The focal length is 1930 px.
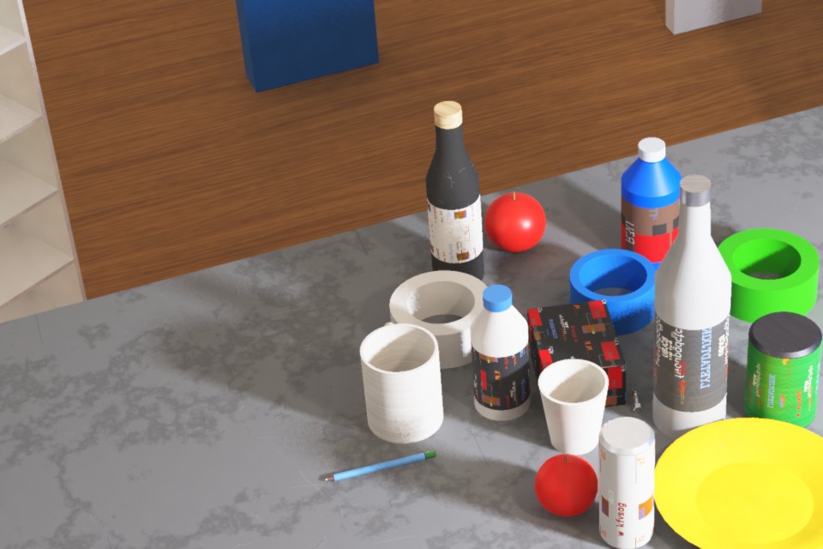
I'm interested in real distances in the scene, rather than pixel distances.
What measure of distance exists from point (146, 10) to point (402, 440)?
112.16 inches

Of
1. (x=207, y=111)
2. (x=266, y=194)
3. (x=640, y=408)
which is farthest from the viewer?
(x=207, y=111)

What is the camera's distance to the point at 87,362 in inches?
85.91

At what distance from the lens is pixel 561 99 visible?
4.262 metres

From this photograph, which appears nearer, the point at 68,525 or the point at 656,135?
the point at 68,525

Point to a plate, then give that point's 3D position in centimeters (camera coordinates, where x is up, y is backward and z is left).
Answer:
(744,485), at (-21.3, -195.2, -33.6)

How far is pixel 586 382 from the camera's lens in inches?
79.32

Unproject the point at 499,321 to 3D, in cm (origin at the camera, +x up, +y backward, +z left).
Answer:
(-4.8, -199.2, -9.0)

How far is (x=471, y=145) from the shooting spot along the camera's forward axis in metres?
4.142

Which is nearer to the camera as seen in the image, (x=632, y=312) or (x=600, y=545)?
(x=600, y=545)

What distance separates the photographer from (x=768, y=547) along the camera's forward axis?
1.878 m

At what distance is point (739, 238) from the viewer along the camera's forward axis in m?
2.204

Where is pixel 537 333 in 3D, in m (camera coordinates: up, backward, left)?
(-0.063, -2.081, -0.135)

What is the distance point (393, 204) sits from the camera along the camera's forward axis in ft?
13.092

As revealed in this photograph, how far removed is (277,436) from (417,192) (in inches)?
78.37

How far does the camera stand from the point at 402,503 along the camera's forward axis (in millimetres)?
1970

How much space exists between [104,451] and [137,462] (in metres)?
0.043

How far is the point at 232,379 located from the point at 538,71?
233.9 cm
